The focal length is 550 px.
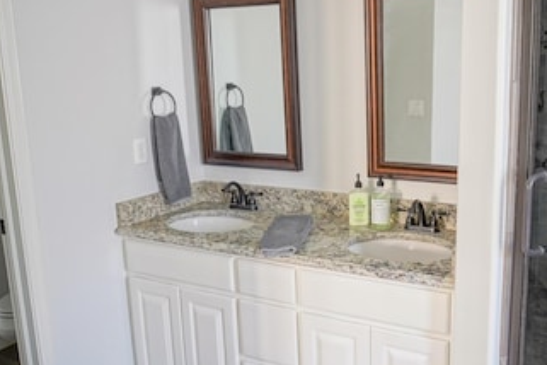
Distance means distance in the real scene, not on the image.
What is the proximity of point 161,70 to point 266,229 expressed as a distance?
94 cm

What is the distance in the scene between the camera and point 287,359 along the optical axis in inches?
85.5

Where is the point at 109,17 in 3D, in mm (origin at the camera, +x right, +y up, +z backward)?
(-658, 684, -2468)

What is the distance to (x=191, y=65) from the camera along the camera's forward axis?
2828mm

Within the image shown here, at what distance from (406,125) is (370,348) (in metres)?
0.91

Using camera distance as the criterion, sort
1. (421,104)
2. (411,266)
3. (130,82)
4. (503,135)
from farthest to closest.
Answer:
(130,82), (421,104), (411,266), (503,135)

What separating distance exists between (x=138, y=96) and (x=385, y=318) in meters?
1.51

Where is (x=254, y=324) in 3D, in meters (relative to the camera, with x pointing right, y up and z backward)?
(-0.06, -0.56, -2.23)

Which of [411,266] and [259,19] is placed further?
[259,19]

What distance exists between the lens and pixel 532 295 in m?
1.56

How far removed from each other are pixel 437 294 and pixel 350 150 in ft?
2.90

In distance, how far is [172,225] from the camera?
265cm

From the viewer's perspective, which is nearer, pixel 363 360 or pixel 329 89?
pixel 363 360

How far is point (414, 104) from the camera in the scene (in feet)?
7.25

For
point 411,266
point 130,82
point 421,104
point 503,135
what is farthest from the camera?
point 130,82

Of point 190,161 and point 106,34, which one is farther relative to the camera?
point 190,161

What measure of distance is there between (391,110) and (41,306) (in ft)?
5.13

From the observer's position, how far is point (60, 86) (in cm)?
231

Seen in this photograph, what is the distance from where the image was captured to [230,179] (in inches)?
114

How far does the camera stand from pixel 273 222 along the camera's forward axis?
2.37 metres

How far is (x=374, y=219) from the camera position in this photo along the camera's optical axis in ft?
7.50

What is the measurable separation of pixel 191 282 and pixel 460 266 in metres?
1.19

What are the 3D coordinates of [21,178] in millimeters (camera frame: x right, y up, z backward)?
(-886, 15, -2200)
